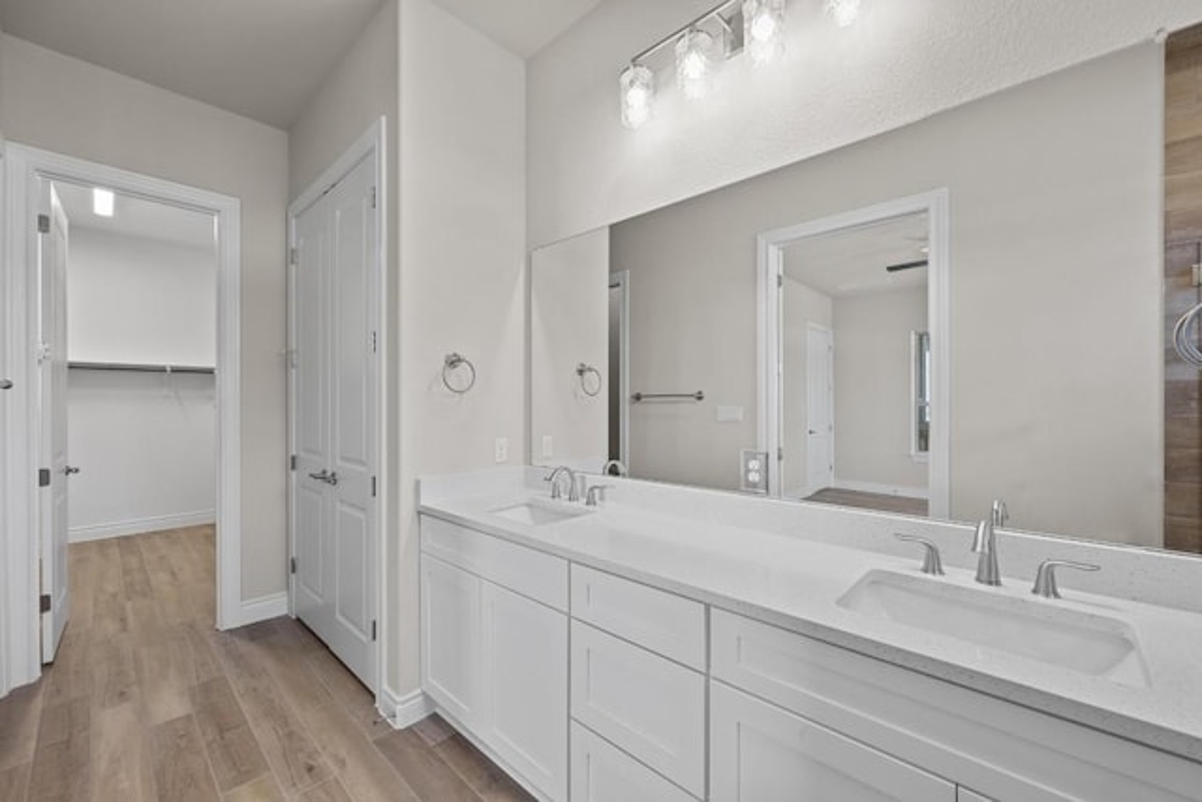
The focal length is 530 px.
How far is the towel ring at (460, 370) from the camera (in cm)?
213.3
